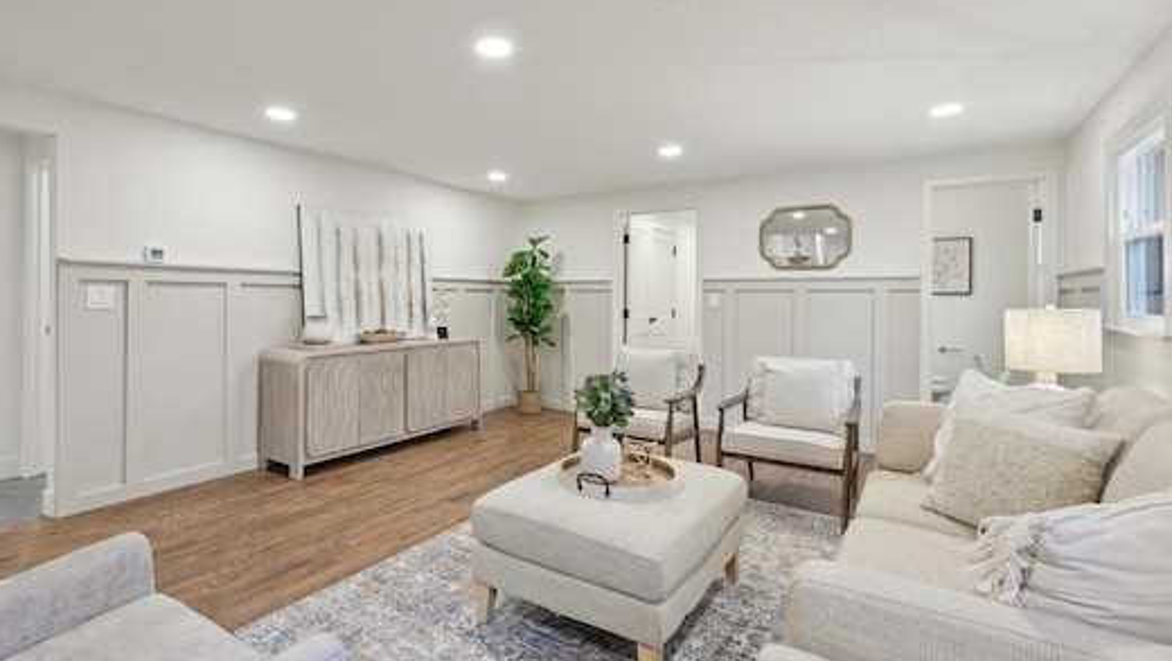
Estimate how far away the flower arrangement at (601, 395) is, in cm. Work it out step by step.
Opposite edges: (574, 400), (635, 400)
Physical size ≈ 24.3 cm
Size in pixels = 635 - 574 = 61 px
Focal length ≈ 580 px
Distance from the camera = focal length * physical size / size in pixels = 580 * 24.3 / 61 = 231.0 cm
